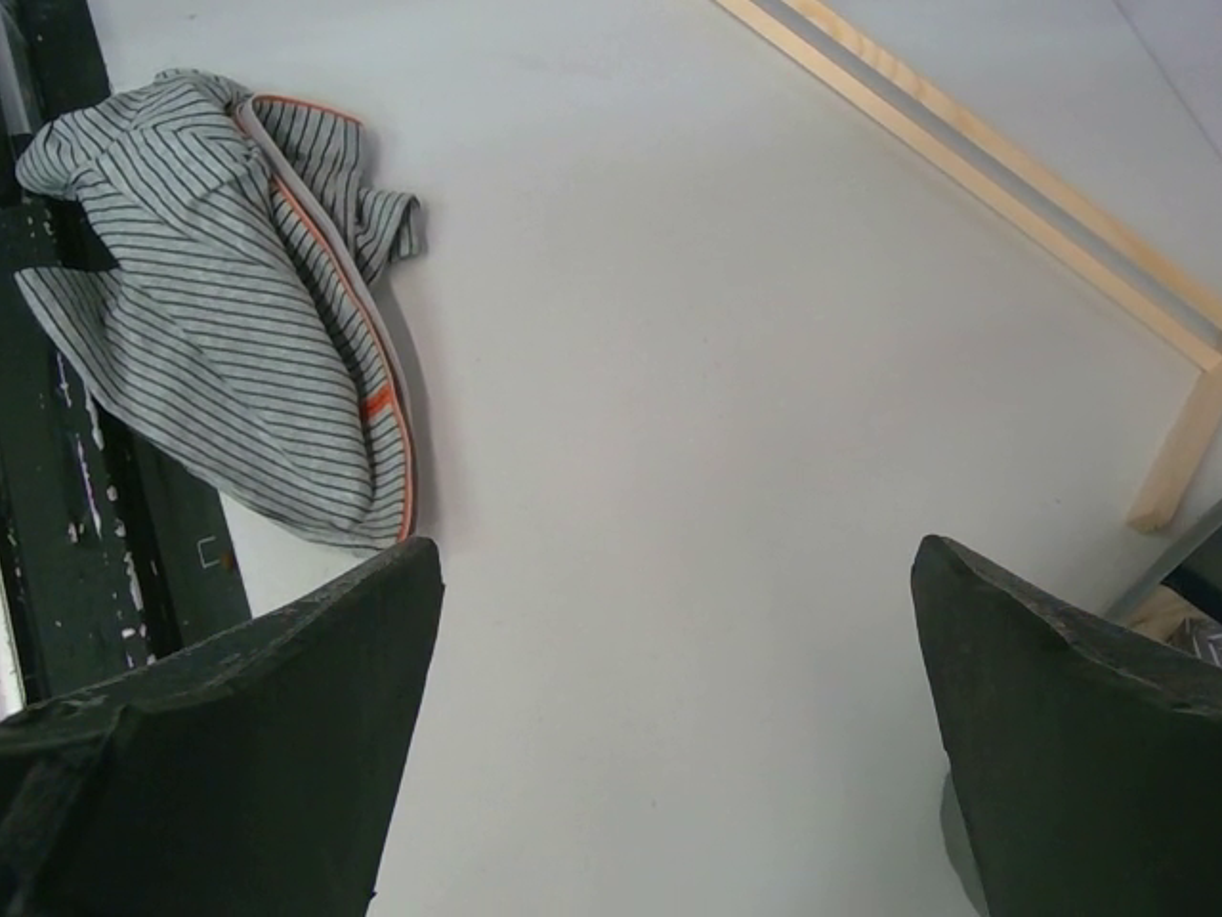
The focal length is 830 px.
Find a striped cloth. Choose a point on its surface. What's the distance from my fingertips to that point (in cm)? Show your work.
Where the fingertips would meet: at (677, 552), depth ≈ 14.9 cm
Striped cloth: at (226, 344), depth ≈ 37.9 cm
Forward = object depth − fingertip depth = 37.9 − 14.9 = 23.0 cm
Right of the fingertips ≈ -21.2 cm
Down from the fingertips ≈ -7.0 cm
Distance = √(forward² + right² + down²) = √(23.0² + (-21.2)² + (-7.0)²) = 32.1 cm
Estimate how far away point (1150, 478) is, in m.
0.485
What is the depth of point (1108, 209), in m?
0.560
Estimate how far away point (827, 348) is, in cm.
47.3
